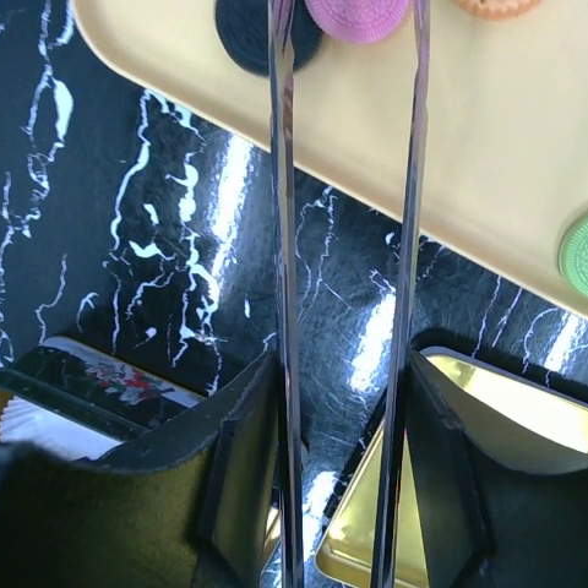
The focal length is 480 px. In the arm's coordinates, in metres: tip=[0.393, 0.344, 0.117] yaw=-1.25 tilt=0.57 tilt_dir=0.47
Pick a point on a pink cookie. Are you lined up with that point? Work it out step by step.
Pink cookie: pixel (354, 21)
Going straight down, the gripper lands at: (363, 276)
Error right in the picture ~ -0.002 m
Error up in the picture ~ 0.112 m
Picture right, in the arm's axes = (cos(yaw), sin(yaw)) = (cos(-1.25), sin(-1.25)) = (0.315, -0.949)
Picture up, in the arm's axes = (-sin(yaw), cos(yaw)) = (0.949, 0.315)
Move = error right * picture right + error up * picture up = -0.002 * (0.315, -0.949) + 0.112 * (0.949, 0.315) = (0.106, 0.037) m
New position = tip + move = (0.393, 0.344) + (0.106, 0.037) = (0.499, 0.381) m
Distance to move = sqrt(0.106**2 + 0.037**2) = 0.112 m
Lined up (within 0.02 m)? 0.112 >= 0.02, so no
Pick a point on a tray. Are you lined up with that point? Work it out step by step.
Tray: pixel (575, 107)
Going straight down, the gripper lands at: (363, 276)
Error right in the picture ~ 0.094 m
Error up in the picture ~ 0.079 m
Picture right, in the arm's axes = (cos(yaw), sin(yaw)) = (cos(-1.25), sin(-1.25)) = (0.315, -0.949)
Picture up, in the arm's axes = (-sin(yaw), cos(yaw)) = (0.949, 0.315)
Move = error right * picture right + error up * picture up = 0.094 * (0.315, -0.949) + 0.079 * (0.949, 0.315) = (0.105, -0.064) m
New position = tip + move = (0.393, 0.344) + (0.105, -0.064) = (0.498, 0.280) m
Distance to move = sqrt(0.105**2 + (-0.064)**2) = 0.123 m
Lined up (within 0.02 m)? 0.123 >= 0.02, so no
